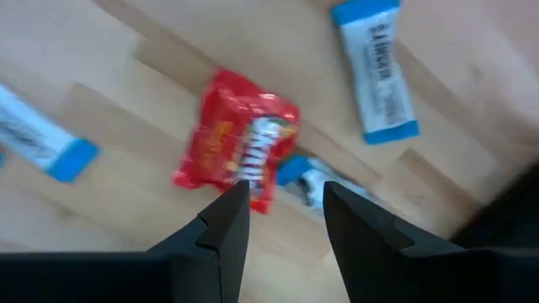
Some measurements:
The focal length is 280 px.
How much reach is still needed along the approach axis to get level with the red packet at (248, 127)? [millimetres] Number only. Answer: 62
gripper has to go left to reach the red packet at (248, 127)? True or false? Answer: true
